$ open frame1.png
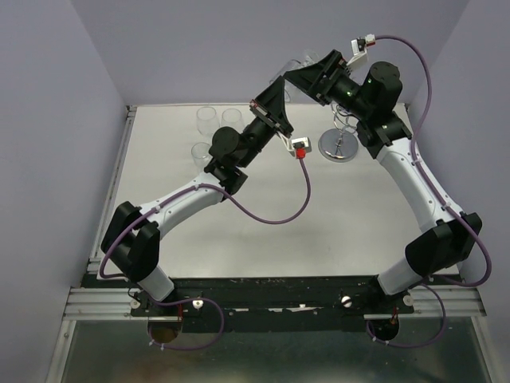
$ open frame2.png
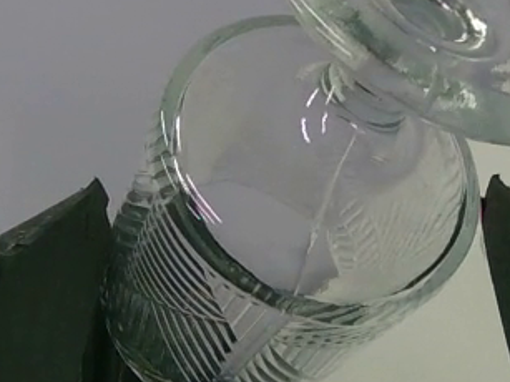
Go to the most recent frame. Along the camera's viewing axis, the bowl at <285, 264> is 118mm out.
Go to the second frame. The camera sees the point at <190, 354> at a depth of 141mm.
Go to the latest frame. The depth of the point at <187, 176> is 112mm.
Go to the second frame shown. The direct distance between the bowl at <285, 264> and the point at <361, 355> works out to 702mm.
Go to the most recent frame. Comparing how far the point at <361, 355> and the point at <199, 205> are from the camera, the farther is the point at <361, 355>.
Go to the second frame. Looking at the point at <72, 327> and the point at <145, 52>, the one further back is the point at <145, 52>.
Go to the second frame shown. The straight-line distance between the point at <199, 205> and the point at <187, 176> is 5mm.
